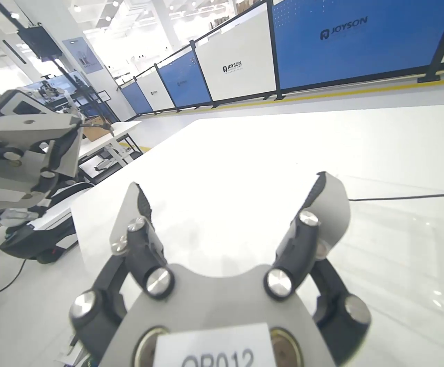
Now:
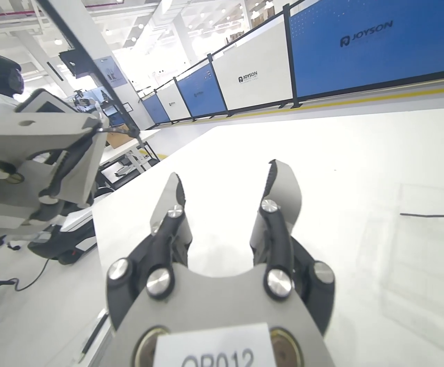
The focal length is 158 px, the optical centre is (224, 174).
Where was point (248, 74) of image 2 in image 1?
[233, 63]
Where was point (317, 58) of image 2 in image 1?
[299, 50]
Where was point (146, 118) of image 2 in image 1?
[126, 108]
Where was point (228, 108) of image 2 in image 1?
[213, 99]
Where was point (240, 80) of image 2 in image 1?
[225, 70]
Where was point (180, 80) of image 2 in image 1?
[161, 67]
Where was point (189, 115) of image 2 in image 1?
[173, 105]
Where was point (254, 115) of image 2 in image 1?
[239, 106]
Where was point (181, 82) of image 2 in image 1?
[163, 69]
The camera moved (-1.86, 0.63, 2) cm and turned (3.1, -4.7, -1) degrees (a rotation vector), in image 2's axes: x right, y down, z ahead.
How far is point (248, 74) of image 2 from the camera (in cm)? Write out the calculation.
In image 1: (233, 63)
Lens distortion: small
With the camera's turn undone = (233, 63) rotated by (-3.1, 4.7, 1) degrees = (247, 75)
Parallax in x = 247 − 248 = -1 px, too small to triangulate
Estimated depth ≈ 240.3 cm
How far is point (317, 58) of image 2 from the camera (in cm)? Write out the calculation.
In image 1: (299, 50)
Lens distortion: small
With the camera's turn undone = (299, 50) rotated by (-3.1, 4.7, 1) degrees = (314, 60)
Parallax in x = 314 − 317 = -3 px, too small to triangulate
Estimated depth ≈ 178.7 cm
